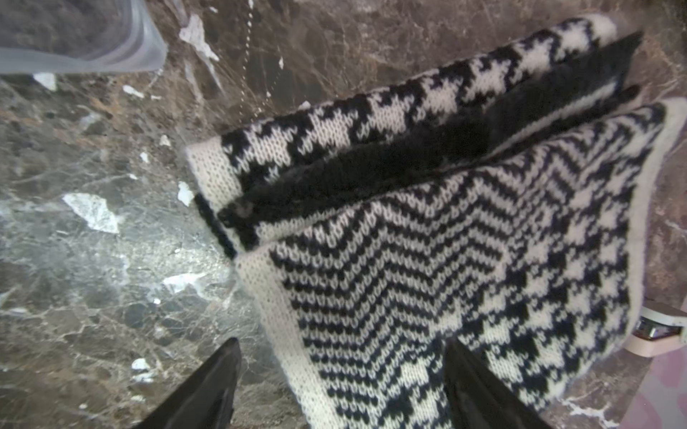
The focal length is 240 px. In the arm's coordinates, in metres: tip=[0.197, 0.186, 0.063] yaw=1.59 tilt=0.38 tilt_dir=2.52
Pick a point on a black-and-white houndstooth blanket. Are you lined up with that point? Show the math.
Black-and-white houndstooth blanket: pixel (423, 210)
Going straight down, the gripper lands at: (334, 330)
Error right in the image ≈ 0.036 m
Error up in the image ≈ 0.051 m
Image right, in the arm's axes = (cos(yaw), sin(yaw)) = (cos(1.59), sin(1.59)) = (-0.019, 1.000)
Image up, in the arm's axes = (-sin(yaw), cos(yaw)) = (-1.000, -0.019)
Move = error right × image right + error up × image up = 0.036 × (-0.019, 1.000) + 0.051 × (-1.000, -0.019) = (-0.052, 0.035) m
New position = tip + move = (0.197, 0.186) + (-0.052, 0.035) = (0.145, 0.221) m
Length of the move = √((-0.052)² + 0.035²) = 0.063 m
Lined up (within 0.02 m)? 0.063 ≥ 0.02, so no
